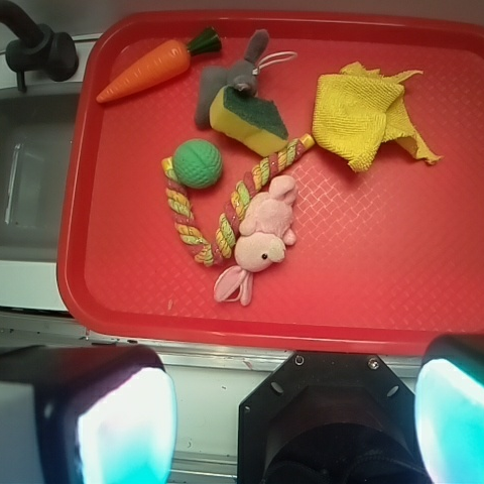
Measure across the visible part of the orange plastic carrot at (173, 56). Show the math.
Real span: about 12.3 cm
Opposite edges: (97, 95), (217, 35)
Span in the image = sqrt((217 - 97)^2 + (95 - 35)^2) = 134 px
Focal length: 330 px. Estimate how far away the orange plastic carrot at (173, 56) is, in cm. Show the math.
Distance = focal length * real span / span in the image = 330 * 12.3 / 134 = 30.3 cm
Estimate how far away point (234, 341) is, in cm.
26.8
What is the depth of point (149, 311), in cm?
28.6
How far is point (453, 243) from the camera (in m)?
0.28
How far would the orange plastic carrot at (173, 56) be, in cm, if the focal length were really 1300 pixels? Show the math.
Distance = focal length * real span / span in the image = 1300 * 12.3 / 134 = 119.3 cm
